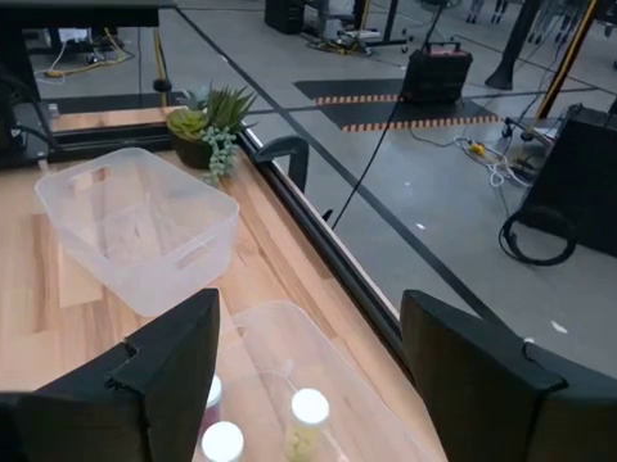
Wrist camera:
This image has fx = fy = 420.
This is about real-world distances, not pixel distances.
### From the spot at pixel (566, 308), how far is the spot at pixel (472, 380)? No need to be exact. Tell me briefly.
Close to 2.0 m.

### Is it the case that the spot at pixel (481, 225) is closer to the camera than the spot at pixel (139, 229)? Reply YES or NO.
NO

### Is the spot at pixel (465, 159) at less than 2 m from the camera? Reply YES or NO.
NO

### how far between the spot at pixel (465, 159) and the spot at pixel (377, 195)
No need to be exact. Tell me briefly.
Looks like 0.8 m.

